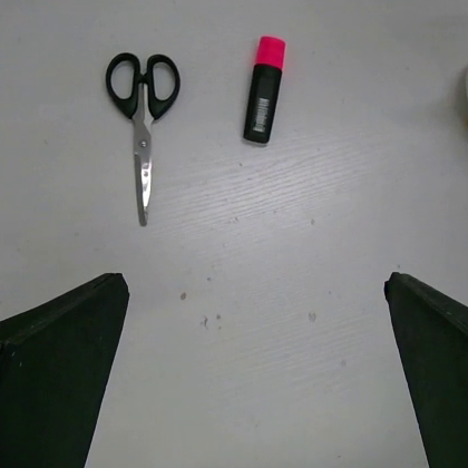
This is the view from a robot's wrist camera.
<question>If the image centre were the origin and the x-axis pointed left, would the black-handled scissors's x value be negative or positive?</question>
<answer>positive</answer>
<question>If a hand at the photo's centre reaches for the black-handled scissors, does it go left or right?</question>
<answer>left</answer>
